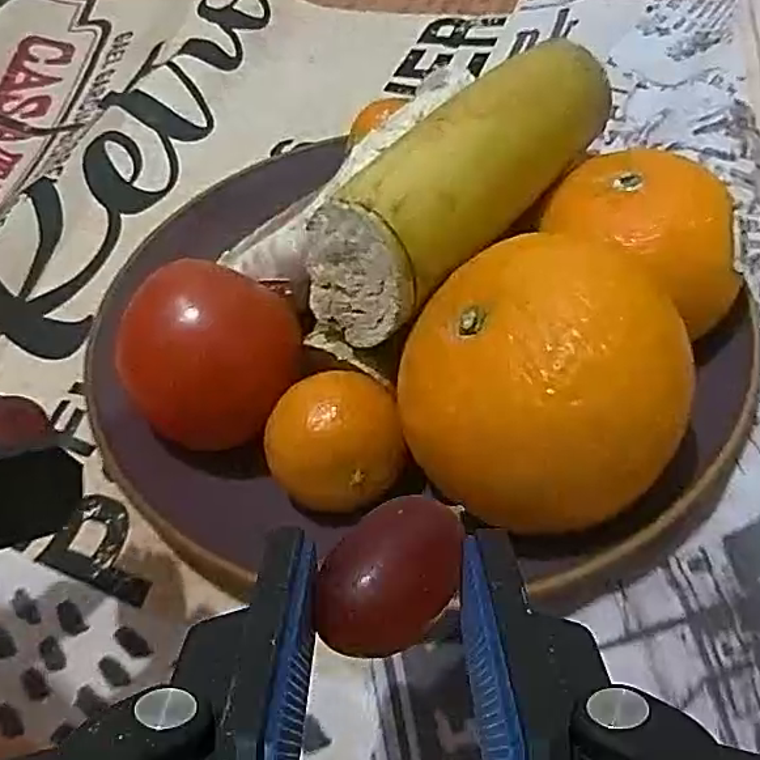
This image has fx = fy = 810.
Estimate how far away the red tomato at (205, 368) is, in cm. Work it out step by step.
True span ≈ 4.7 cm
Edge pixels: (182, 450), (235, 271)
Apparent span = √((235 − 182)² + (450 − 271)²) = 187 px
Distance from the camera = focal length × true span / apparent span = 810 × 4.7 / 187 = 20.4 cm
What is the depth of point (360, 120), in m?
0.274
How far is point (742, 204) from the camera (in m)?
0.253
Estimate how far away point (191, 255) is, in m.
0.266
